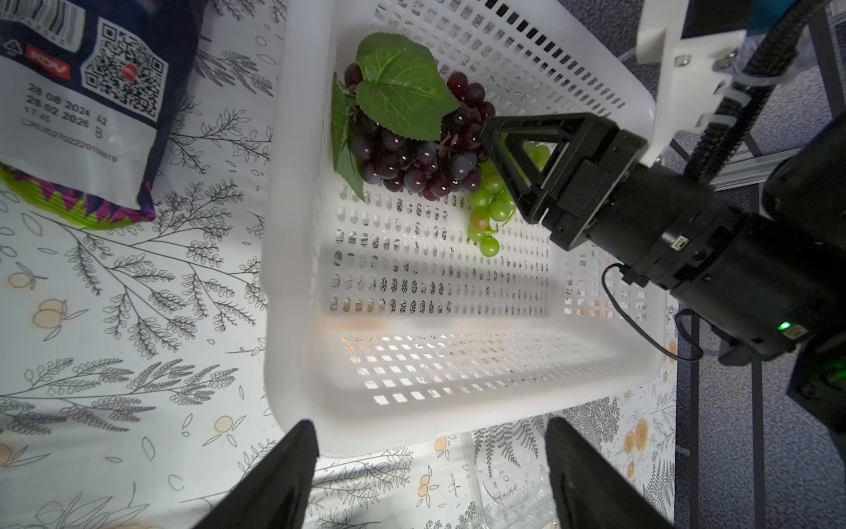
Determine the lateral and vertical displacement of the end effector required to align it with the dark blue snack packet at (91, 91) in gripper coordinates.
left: 156 millimetres and up: 92 millimetres
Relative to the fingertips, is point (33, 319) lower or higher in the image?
higher
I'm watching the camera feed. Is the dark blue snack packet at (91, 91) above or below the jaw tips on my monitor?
above
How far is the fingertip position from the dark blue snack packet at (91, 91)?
204 millimetres
